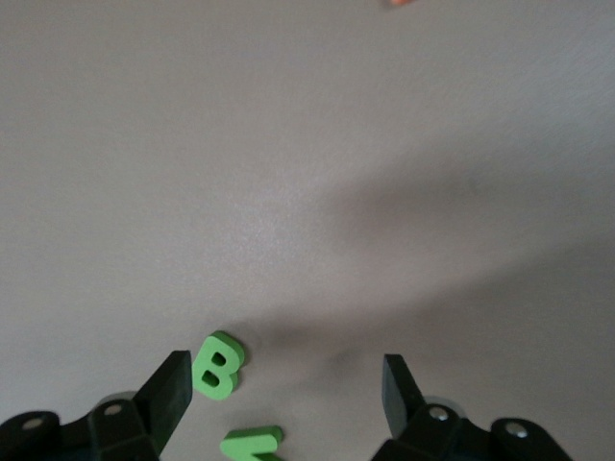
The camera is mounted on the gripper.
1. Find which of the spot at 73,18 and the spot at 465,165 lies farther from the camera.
spot at 73,18
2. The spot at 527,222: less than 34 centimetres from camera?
yes
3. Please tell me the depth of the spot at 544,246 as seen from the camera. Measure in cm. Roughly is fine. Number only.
17
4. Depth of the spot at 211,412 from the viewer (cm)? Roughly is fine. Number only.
20
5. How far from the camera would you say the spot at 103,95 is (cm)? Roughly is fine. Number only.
20
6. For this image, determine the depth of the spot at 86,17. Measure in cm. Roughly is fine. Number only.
20
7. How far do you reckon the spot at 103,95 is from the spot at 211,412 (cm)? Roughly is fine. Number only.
19
